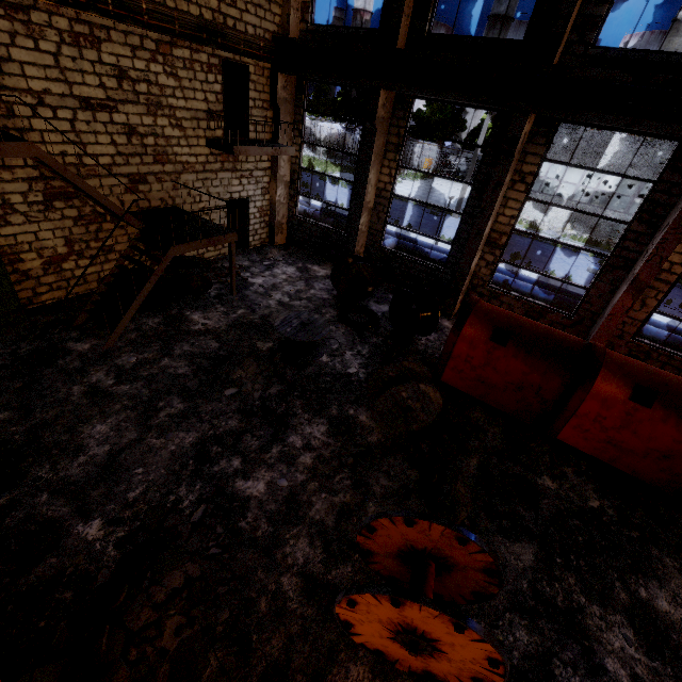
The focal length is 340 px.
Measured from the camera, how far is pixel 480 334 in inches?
335

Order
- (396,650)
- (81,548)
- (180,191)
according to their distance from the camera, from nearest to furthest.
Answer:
(396,650), (81,548), (180,191)

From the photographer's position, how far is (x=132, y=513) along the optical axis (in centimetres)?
553

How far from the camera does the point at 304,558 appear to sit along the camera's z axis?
5.37 metres

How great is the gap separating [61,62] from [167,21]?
10.2 ft

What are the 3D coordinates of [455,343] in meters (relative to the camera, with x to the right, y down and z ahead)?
(2.93, 0.07, 8.73)

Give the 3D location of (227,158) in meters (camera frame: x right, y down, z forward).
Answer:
(-4.18, -6.72, 12.55)

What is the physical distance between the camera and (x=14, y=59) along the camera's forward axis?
24.0ft

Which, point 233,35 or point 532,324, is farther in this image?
point 233,35

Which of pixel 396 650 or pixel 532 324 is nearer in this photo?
pixel 396 650

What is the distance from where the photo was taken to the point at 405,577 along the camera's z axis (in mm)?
5027

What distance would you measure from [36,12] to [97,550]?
424 inches

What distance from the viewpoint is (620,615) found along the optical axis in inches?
218

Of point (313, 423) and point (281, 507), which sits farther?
point (313, 423)

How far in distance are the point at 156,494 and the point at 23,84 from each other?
9.36 metres

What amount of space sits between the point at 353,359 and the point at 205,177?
854 cm

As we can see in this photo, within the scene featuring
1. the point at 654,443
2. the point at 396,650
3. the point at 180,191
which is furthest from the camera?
the point at 180,191

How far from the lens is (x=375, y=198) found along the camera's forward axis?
13.2m

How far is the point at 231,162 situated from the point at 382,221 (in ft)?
19.9

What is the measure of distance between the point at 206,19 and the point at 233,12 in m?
1.13

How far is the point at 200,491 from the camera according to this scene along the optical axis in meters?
5.98

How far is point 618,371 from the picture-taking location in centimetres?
748

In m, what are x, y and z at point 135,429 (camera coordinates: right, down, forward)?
(-4.08, 1.77, 6.79)
